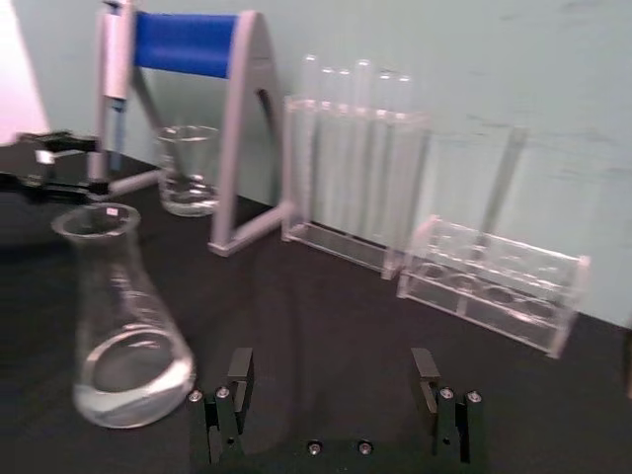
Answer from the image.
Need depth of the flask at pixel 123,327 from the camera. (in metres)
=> 0.258
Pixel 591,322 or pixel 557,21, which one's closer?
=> pixel 557,21
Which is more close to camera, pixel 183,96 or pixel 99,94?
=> pixel 99,94
